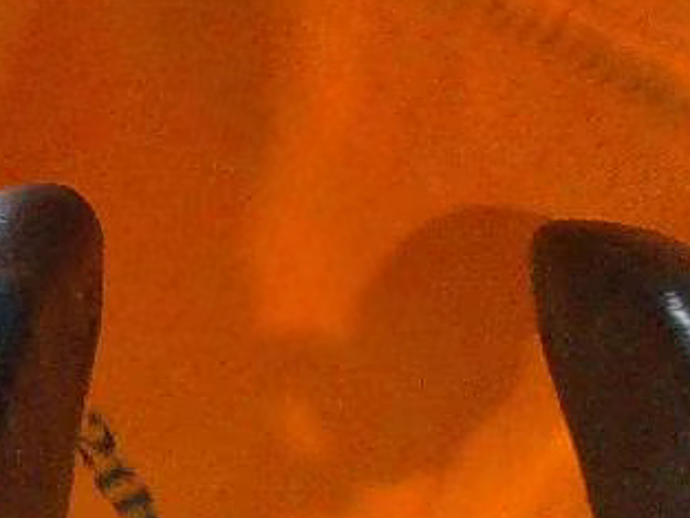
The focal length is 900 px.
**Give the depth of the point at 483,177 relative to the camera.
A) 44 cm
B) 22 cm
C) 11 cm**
C) 11 cm

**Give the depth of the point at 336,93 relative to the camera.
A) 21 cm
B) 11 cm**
B) 11 cm

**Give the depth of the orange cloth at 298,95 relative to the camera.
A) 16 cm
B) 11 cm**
B) 11 cm

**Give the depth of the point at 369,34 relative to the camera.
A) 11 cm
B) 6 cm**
A) 11 cm

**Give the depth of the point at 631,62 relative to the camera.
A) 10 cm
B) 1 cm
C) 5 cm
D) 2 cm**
A) 10 cm

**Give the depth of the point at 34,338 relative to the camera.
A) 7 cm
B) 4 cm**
A) 7 cm

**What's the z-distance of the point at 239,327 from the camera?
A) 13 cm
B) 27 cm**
A) 13 cm

